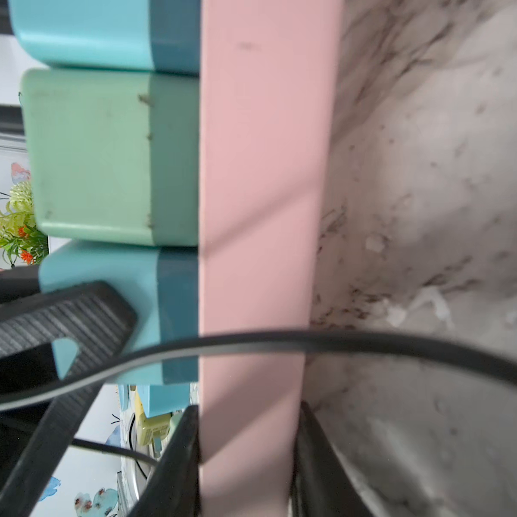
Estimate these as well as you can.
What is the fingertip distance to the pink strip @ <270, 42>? That's about 9.7 cm.
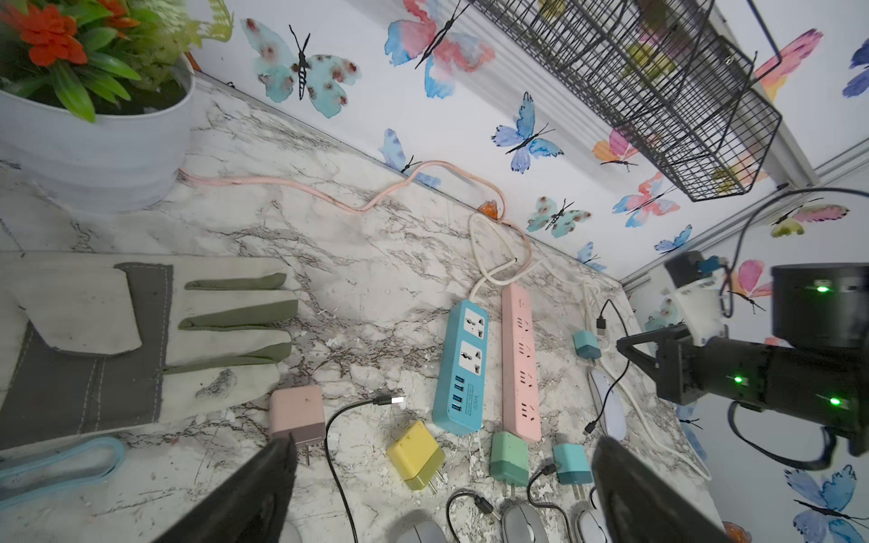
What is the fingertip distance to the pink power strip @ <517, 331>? That's about 38.8 cm.
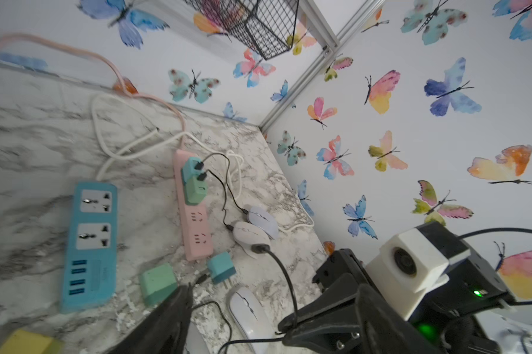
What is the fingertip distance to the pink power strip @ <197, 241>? That's about 30.9 cm.
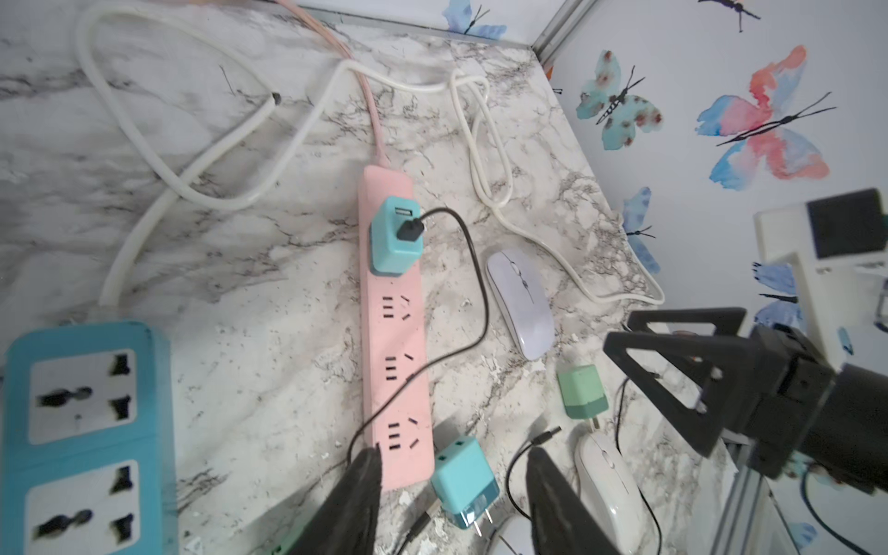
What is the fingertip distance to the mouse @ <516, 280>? That's about 24.6 cm.
